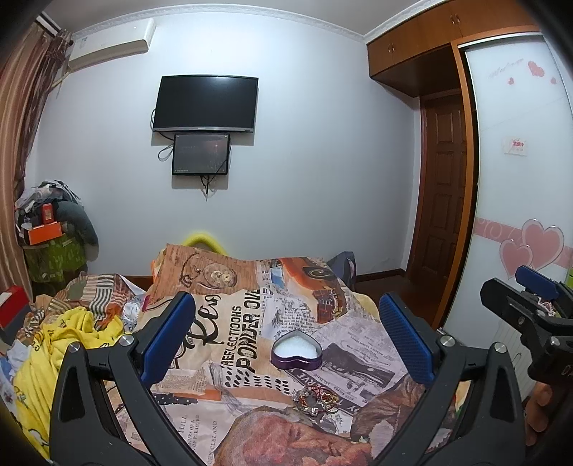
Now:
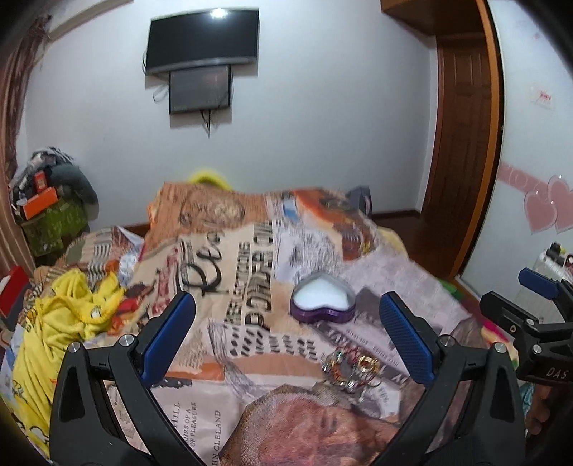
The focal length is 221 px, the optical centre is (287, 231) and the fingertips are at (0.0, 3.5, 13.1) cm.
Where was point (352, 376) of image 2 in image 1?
[315, 405]
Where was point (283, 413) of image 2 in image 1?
[261, 424]
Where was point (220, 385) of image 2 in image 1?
[218, 403]
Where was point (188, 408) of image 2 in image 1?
[193, 420]
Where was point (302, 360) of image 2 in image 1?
[278, 393]
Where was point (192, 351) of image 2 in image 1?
[197, 381]
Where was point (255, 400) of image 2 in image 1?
[242, 414]
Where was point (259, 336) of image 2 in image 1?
[247, 375]
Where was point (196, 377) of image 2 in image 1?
[200, 398]
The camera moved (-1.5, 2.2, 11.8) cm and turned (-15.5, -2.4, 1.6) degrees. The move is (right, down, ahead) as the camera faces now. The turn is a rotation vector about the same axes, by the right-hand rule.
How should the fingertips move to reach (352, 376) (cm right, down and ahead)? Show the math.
In image 1: (315, 405)
Lens distortion: too large to triangulate
Depth ≈ 22.1 cm
Right of the camera ≈ 8.0 cm
Down from the camera ≈ 17.9 cm
Offset = (right, down, depth) - fingertips = (8.0, 17.9, 22.1) - (0.0, 3.5, 13.1) = (8.0, 14.4, 9.0) cm
Between the fingers? no
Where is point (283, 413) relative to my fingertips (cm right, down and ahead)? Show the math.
In image 1: (261, 424)
Lens distortion: too large to triangulate
Depth ≈ 15.9 cm
Right of the camera ≈ -0.4 cm
Down from the camera ≈ 17.7 cm
Offset = (right, down, depth) - fingertips = (-0.4, 17.7, 15.9) - (0.0, 3.5, 13.1) = (-0.4, 14.2, 2.8) cm
Between the fingers? no
